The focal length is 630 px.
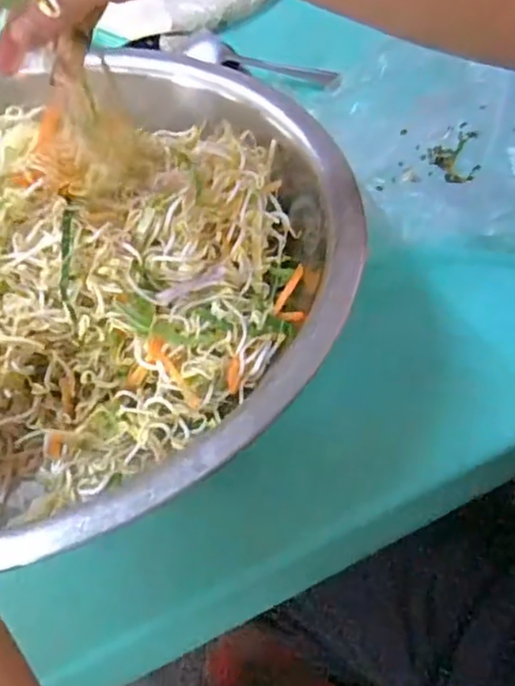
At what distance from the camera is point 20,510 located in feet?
1.214

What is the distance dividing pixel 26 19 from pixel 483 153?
0.375 metres

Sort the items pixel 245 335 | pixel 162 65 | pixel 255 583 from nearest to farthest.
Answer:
pixel 255 583 → pixel 245 335 → pixel 162 65

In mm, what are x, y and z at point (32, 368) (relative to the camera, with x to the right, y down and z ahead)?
(-133, 15, 379)

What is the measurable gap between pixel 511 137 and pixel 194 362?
35.5cm

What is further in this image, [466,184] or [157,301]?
[466,184]

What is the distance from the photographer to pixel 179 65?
1.435 feet

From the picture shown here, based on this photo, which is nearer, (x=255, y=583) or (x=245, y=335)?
(x=255, y=583)

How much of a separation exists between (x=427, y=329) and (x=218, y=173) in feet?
0.605

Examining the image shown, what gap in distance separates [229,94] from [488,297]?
0.232m

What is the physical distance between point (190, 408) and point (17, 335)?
10.9 cm

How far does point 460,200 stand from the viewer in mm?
488

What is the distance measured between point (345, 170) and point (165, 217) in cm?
10.8

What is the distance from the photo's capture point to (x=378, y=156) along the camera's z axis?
1.754 ft

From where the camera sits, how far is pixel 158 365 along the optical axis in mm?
374

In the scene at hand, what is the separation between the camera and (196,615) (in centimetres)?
33.5

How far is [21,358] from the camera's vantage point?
1.248ft

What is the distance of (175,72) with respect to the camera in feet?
1.441

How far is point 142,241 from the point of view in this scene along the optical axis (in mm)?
380

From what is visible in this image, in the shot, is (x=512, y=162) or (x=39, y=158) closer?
(x=39, y=158)

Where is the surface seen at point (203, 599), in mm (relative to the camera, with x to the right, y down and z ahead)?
(-28, 136, 336)

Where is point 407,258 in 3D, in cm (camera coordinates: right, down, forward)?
(11.2, -6.3, 46.5)

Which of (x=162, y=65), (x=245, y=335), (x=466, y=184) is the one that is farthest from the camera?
(x=466, y=184)
